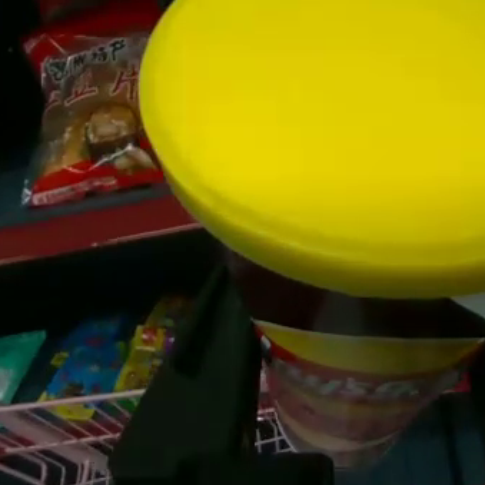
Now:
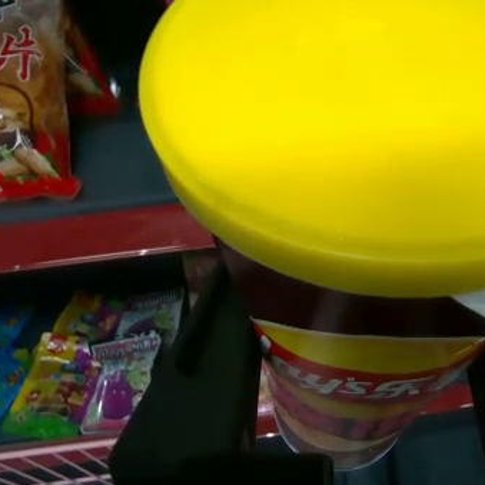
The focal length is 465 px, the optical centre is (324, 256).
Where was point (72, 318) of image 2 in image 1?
[159, 315]
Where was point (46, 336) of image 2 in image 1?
[140, 329]
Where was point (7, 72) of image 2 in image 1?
[120, 95]
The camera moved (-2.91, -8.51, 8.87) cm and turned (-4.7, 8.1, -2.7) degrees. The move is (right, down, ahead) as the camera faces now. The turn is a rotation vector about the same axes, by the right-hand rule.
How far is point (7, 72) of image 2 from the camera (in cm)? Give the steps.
Same point in image 1: (120, 95)
Lens distortion: small
With the camera's turn undone = (120, 95) rotated by (4.7, -8.1, 2.7) degrees = (37, 24)
Shift in y = 24 − 72 = -48 px
Pixels from centre = 24 − 256 = -232 px
Depth = (focal length × move down − pixels from centre × move ahead) ÷ shift = (465 × (-8.51) − (-232) × 8.87) ÷ (-48) = (-3957.15 − (-2057.84)) ÷ (-48) = -1899.31 ÷ (-48) = 39.6 cm
